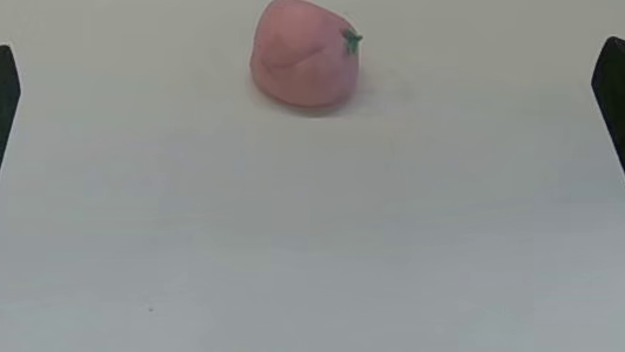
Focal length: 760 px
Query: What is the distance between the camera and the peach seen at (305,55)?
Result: 37.2 cm
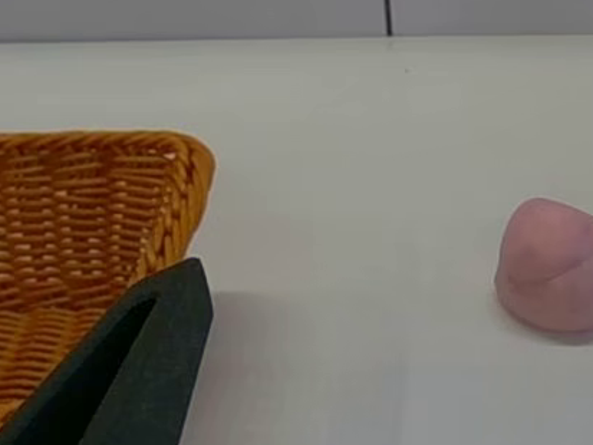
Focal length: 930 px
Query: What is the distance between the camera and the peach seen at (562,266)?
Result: 36.1 cm
